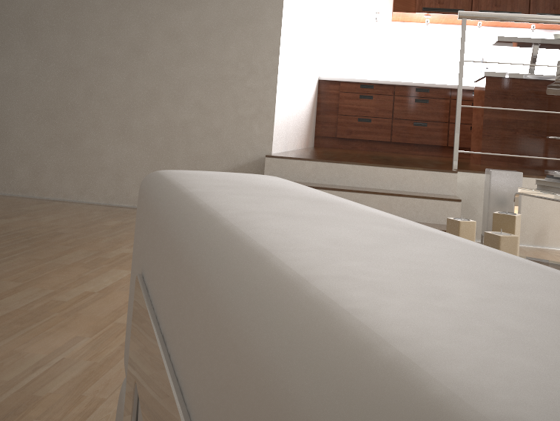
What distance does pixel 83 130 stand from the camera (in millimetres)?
4591

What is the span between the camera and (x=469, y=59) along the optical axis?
7.56 metres

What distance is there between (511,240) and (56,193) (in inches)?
143

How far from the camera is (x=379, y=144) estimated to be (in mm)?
7244

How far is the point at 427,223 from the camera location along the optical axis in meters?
3.79

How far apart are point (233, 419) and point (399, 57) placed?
7.83m

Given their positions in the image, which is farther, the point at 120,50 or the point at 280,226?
the point at 120,50

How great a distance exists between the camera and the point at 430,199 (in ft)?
12.5

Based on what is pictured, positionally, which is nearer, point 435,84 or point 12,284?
point 12,284

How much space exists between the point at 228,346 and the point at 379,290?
60 mm

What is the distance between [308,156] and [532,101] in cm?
219

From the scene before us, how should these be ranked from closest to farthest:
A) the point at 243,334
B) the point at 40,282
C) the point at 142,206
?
the point at 243,334, the point at 142,206, the point at 40,282

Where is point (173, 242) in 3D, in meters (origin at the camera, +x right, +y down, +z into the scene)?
(-0.06, 0.02, 0.40)

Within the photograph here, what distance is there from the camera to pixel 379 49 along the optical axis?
7.71 m

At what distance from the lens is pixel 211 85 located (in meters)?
4.42

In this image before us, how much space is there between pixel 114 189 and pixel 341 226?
4420 mm

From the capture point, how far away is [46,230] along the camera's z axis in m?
3.51

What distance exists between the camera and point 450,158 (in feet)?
21.8

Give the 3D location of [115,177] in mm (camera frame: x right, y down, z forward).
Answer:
(-1153, -232, 4590)

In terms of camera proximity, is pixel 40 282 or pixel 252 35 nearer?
pixel 40 282

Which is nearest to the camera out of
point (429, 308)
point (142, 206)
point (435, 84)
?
point (429, 308)

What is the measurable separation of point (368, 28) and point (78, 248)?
5.55 m

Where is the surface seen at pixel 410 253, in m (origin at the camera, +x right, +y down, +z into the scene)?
(0.06, 0.02, 0.28)
